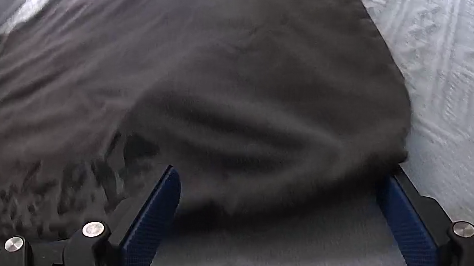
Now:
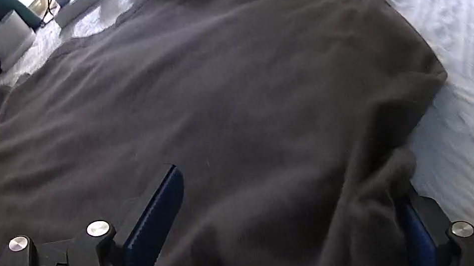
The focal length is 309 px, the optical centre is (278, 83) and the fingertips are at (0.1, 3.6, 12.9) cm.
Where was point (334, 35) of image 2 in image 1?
out of view
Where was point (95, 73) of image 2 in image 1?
[89, 6]
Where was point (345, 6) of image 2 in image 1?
out of view
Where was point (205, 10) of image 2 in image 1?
out of view
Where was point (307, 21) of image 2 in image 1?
out of view
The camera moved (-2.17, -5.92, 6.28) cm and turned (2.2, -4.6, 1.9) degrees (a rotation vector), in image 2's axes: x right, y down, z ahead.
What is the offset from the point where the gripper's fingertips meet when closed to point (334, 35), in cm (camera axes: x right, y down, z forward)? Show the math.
Same point in image 1: out of view, so can't triangulate
Estimated depth ≈ 16.2 cm
Right of the camera = (x - centre x) × depth / focal length = (334 - 278) × 16.2 / 309 = 2.9 cm
Down from the camera = (y - centre y) × depth / focal length = (35 - 83) × 16.2 / 309 = -2.5 cm
From the fingertips = (right, down, depth) - fingertips = (2.9, -2.5, 16.2) - (0.1, 3.6, 12.9) = (2.8, -6.1, 3.3) cm
Would the fingertips close on that exact spot? no
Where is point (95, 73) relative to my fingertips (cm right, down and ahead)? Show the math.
Same point in image 1: (89, 6)
Lens distortion: too large to triangulate
Estimated depth ≈ 23.5 cm
Right of the camera ≈ -15.9 cm
Down from the camera ≈ -0.9 cm
From the fingertips = (right, down, depth) - fingertips = (-15.9, -0.9, 23.5) - (0.1, 3.6, 12.9) = (-16.0, -4.5, 10.6) cm
Would the fingertips close on that exact spot? no
